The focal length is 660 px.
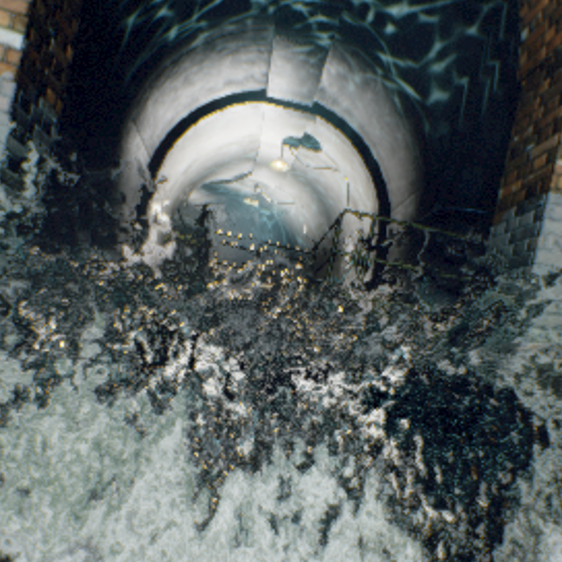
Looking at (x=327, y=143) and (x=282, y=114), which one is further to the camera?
(x=327, y=143)

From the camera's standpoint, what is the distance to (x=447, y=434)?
317cm

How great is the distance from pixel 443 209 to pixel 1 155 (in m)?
5.95

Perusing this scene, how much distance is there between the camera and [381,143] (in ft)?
37.9

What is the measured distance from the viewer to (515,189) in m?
4.74

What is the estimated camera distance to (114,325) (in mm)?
8086

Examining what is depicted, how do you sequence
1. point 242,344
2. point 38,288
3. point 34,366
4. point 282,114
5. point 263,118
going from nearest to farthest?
1. point 34,366
2. point 38,288
3. point 282,114
4. point 263,118
5. point 242,344

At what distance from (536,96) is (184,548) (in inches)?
170

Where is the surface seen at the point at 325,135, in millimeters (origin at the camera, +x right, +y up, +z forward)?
(852, 2718, 13407)

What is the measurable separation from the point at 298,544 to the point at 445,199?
808 cm

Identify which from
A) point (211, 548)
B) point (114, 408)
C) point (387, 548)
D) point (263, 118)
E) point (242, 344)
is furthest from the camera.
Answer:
point (242, 344)

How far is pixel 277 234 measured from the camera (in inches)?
803

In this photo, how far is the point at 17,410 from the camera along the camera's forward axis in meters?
2.13

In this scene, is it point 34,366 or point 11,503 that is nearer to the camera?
point 11,503

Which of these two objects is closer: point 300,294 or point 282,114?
point 282,114

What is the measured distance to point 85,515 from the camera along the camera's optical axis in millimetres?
1502

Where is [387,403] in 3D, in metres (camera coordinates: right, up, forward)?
(0.86, -1.02, 5.26)

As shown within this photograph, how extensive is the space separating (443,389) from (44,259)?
463 cm

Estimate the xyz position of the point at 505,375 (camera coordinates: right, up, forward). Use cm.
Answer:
(135, -59, 396)

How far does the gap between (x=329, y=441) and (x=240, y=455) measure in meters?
1.04

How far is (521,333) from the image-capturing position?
4095 millimetres

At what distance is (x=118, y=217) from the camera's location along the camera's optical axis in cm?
1069

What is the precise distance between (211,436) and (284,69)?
9.29 metres
